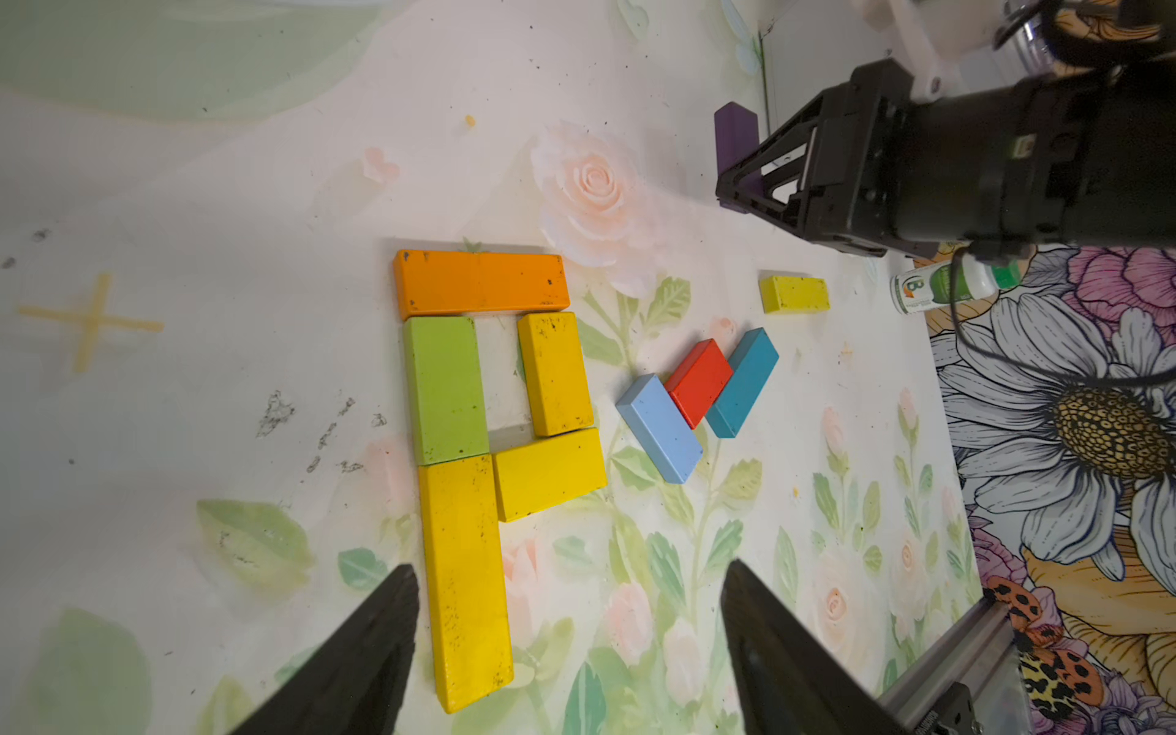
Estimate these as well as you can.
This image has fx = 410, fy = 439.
Can you estimate how wide the red block @ (x=699, y=381) actually is (cm)? Number only.
Answer:
3.5
gripper aperture needed for the green block @ (x=446, y=389) (cm)? Number only.
Answer:
3.1
Which is the closer of the two, the orange block @ (x=481, y=282) or the light blue block @ (x=659, y=427)?
Answer:
orange block
Please tell me the depth of the green block @ (x=446, y=389) as seen from the camera. (Unit: cm) Number only.
Answer:
18.2
which one is more distant the teal block @ (x=743, y=381) or the long yellow block @ (x=466, y=579)
Answer:
teal block
